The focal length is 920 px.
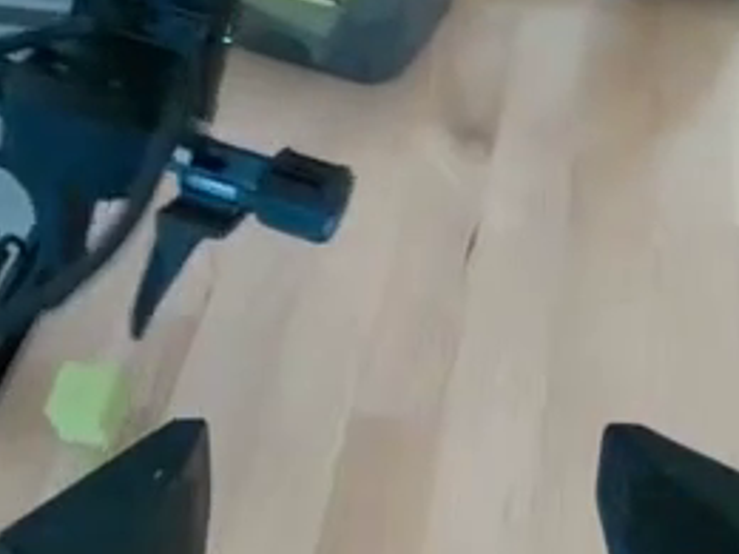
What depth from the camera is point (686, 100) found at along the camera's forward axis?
61.6 cm

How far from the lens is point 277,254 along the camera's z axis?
0.540 meters

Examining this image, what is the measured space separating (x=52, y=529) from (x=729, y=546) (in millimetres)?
57

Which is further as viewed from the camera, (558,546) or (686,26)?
(686,26)

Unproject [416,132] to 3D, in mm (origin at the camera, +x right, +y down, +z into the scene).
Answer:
(28, -92, 603)

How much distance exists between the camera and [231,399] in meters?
0.476

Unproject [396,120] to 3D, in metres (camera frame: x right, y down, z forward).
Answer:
(0.016, -0.100, 0.609)

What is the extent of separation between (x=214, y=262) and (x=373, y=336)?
0.106 metres

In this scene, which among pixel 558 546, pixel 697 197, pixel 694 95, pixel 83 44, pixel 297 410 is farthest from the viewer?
pixel 694 95

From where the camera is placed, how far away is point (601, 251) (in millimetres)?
539

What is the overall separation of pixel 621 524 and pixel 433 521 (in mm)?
344

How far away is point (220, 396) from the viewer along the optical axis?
18.81 inches

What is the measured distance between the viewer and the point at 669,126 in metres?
0.603

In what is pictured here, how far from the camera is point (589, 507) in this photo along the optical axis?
1.438ft

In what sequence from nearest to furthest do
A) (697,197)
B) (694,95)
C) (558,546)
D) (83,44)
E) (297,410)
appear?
(83,44) < (558,546) < (297,410) < (697,197) < (694,95)

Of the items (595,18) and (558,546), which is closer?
(558,546)

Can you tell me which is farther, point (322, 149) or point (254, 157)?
point (322, 149)

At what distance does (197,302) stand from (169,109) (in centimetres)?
19.4

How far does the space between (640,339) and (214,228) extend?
248 mm

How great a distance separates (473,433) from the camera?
46.4cm

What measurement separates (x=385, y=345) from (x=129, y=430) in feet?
0.462

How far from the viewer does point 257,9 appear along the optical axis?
625 mm

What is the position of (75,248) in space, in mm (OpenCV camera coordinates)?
(-124, -12, 384)
